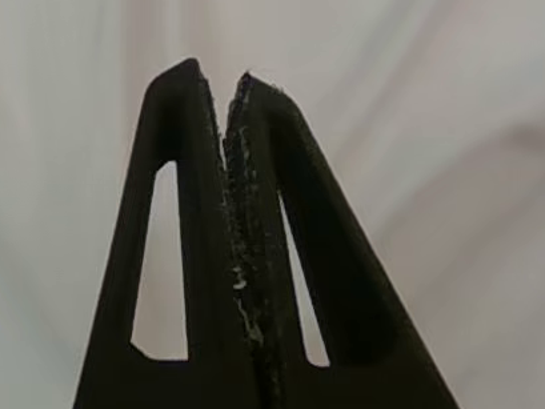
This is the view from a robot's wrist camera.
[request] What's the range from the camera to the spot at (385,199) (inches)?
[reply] That's 15.2 in.
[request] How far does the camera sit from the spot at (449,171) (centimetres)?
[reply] 40.1 cm.
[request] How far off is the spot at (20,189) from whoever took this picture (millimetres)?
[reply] Approximately 321 mm.
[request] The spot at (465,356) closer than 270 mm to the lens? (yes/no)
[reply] No
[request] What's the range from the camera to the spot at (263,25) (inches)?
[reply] Maybe 13.5 in.
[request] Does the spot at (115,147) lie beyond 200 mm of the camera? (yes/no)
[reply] Yes
